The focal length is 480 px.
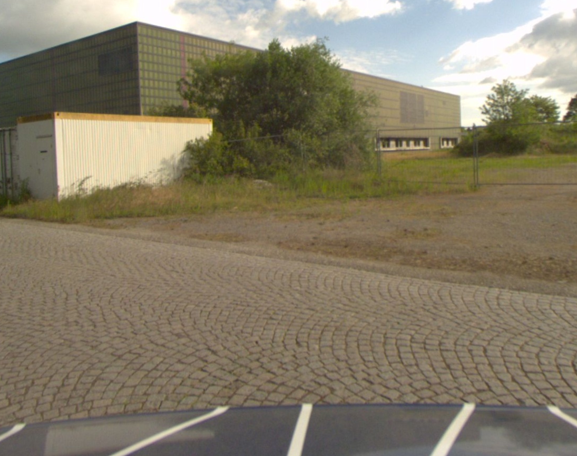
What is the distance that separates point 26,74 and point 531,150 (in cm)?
4791

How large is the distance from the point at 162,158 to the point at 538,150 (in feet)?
140

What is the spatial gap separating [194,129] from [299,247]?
36.0 feet

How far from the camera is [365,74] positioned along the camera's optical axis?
5526 cm

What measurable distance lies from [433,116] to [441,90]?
5637 millimetres

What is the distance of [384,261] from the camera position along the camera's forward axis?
7.10 m

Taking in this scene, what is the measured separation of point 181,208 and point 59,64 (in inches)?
1251

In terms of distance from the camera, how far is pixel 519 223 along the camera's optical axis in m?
9.42

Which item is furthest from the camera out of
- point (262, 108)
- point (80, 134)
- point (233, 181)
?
point (262, 108)

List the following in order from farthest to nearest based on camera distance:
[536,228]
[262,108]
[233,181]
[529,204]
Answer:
[262,108] → [233,181] → [529,204] → [536,228]

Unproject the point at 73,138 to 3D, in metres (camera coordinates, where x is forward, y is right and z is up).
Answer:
(14.26, -6.35, 2.69)

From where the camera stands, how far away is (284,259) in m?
7.40

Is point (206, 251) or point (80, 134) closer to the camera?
point (206, 251)

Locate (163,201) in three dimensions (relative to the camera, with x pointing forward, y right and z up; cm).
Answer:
(1262, -323, 73)

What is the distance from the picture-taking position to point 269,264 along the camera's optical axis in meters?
7.07

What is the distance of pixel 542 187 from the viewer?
604 inches

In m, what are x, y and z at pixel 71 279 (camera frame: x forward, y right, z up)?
(6.70, -2.90, -0.65)

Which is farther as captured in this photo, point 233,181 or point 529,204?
point 233,181

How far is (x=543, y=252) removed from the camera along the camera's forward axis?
23.2 feet

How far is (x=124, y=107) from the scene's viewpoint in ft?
109

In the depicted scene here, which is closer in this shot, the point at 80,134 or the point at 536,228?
the point at 536,228

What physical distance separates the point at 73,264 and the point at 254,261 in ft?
9.18

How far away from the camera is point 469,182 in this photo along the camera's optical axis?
656 inches
